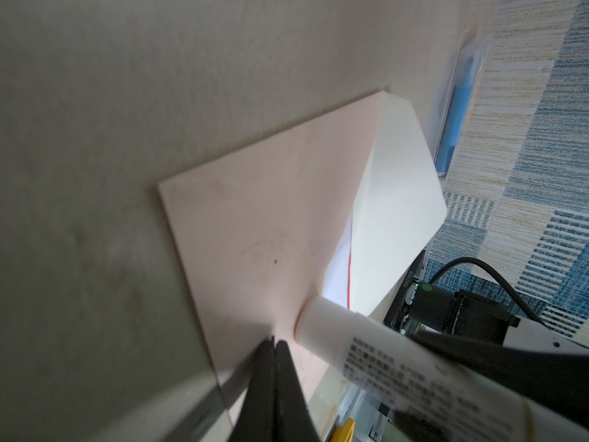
Were the envelope seen at x=260, y=214 swapped with the white glue stick seen at x=375, y=344, would the envelope seen at x=260, y=214 move toward the left side of the frame?

no

So that the arms' paths don't cross, which object should the left-hand arm in the image handle, the envelope seen at x=260, y=214 or the white glue stick seen at x=375, y=344?

the envelope

Does the letter seen at x=336, y=283 fail to be nearer the camera than the envelope seen at x=260, y=214?

yes

